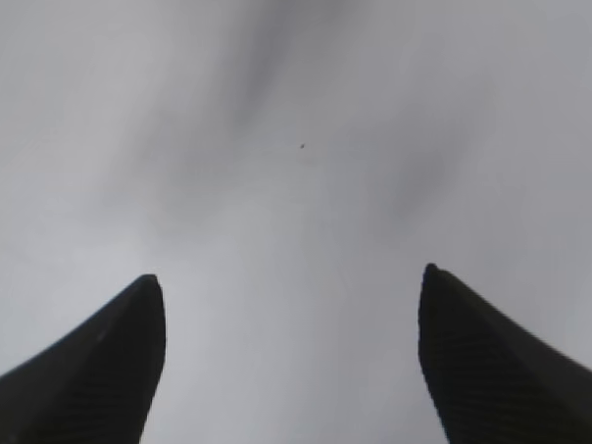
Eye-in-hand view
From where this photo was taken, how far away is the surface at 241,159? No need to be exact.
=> Around 21 cm
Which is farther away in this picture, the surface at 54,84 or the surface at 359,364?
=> The surface at 359,364
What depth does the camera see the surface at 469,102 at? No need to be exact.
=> Around 23 cm
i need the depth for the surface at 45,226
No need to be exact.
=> Around 20 cm
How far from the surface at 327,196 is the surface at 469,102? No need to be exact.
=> Around 8 cm
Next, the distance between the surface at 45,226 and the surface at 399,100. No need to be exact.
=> Around 16 cm
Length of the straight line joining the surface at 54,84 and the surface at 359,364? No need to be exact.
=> Around 18 cm
